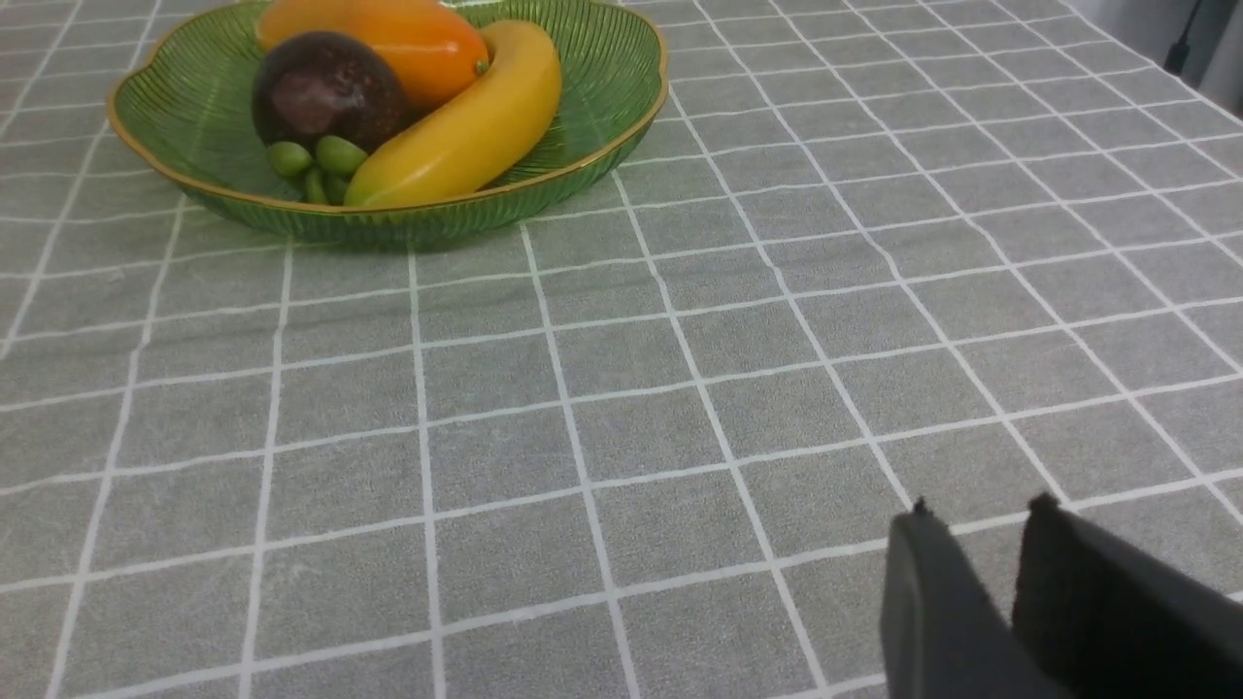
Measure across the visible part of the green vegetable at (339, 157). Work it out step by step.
Real size: about 1.8 cm
Opposite edges: (317, 145), (358, 168)
Size in pixels = sqrt((358 - 317)^2 + (168 - 145)^2) = 47 px
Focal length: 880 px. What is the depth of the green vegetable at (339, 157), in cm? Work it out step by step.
Distance = focal length * real size / size in pixels = 880 * 1.8 / 47 = 33.7 cm
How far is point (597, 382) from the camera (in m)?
0.311
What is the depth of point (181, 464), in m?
0.282
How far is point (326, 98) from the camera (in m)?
0.361
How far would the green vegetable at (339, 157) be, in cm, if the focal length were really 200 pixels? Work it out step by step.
Distance = focal length * real size / size in pixels = 200 * 1.8 / 47 = 7.7 cm
